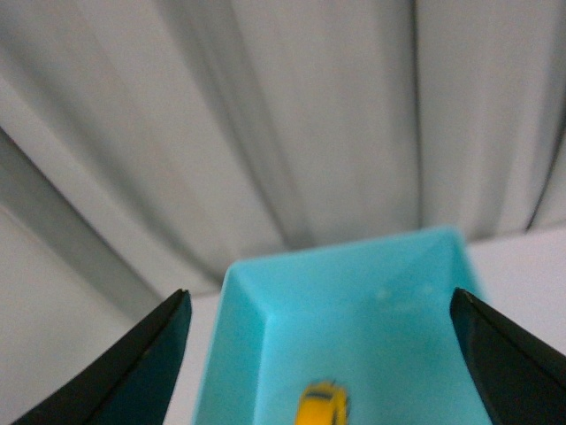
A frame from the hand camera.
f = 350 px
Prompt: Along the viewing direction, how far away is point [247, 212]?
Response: 14.8 in.

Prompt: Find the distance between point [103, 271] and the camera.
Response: 16.6 in.

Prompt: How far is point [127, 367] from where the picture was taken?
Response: 2.7 in.

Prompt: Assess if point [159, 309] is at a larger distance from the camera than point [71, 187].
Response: No.

